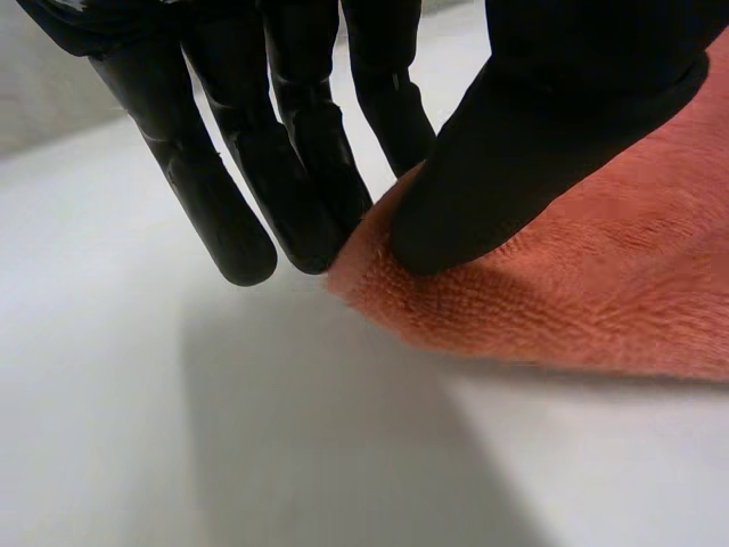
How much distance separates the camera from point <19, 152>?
Estimated at 53.4 centimeters.
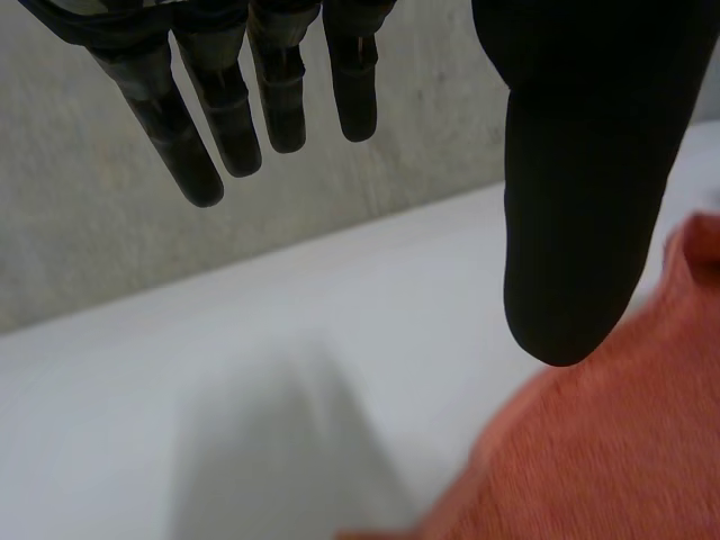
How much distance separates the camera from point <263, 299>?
Estimated at 42.3 centimeters.
